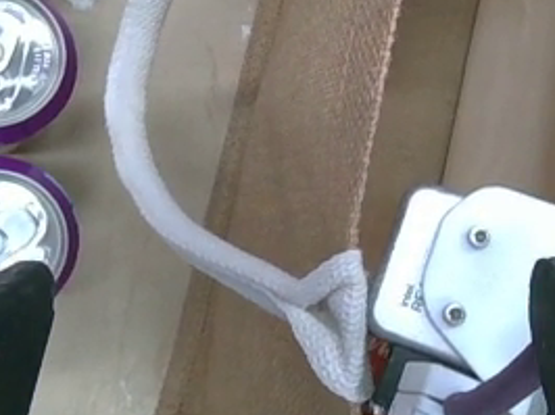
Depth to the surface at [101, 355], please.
43 centimeters.
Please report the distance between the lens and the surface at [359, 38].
21 centimeters.
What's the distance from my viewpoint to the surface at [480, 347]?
20 centimeters.
